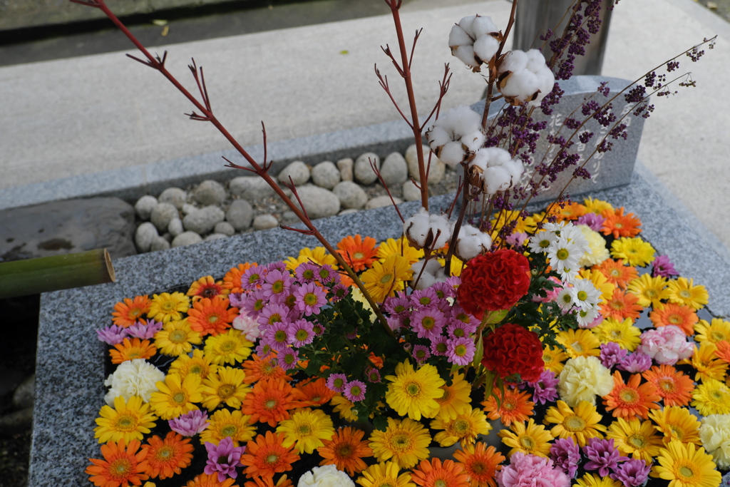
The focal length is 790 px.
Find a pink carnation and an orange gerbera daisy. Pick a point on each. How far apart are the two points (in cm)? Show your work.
Pink carnation: at (666, 344), depth ≈ 95.3 cm
Orange gerbera daisy: at (631, 397), depth ≈ 91.6 cm
Gap in the image plane ≈ 7.8 cm
Depth gap = 95.3 - 91.6 = 3.7 cm
Straight-line distance = sqrt(gap in the image plane^2 + depth gap^2) = sqrt(7.8^2 + 3.7^2) = 8.6 cm
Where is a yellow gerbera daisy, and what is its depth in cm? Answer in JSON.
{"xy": [124, 421], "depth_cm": 92.2}
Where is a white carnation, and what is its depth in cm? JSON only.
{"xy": [132, 381], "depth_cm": 95.0}
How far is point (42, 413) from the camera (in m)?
0.97
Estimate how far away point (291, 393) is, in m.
0.93
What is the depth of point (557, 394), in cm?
93.2
